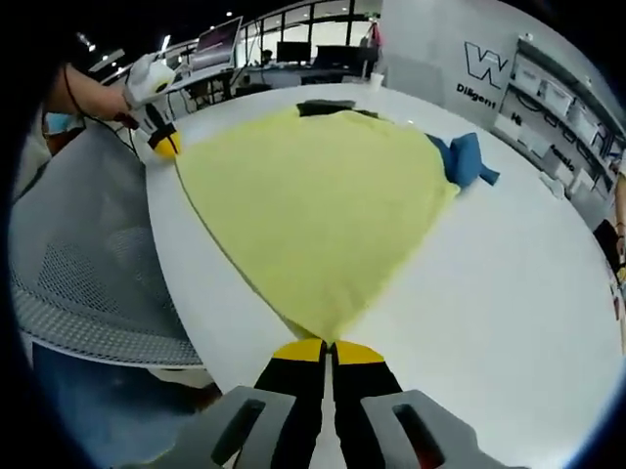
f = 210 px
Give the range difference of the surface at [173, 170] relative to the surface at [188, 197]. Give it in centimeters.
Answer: By about 4.1 cm.
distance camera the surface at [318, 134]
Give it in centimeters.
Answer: 30.1 cm, roughly.
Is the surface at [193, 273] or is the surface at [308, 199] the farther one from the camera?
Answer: Probably the surface at [308, 199].
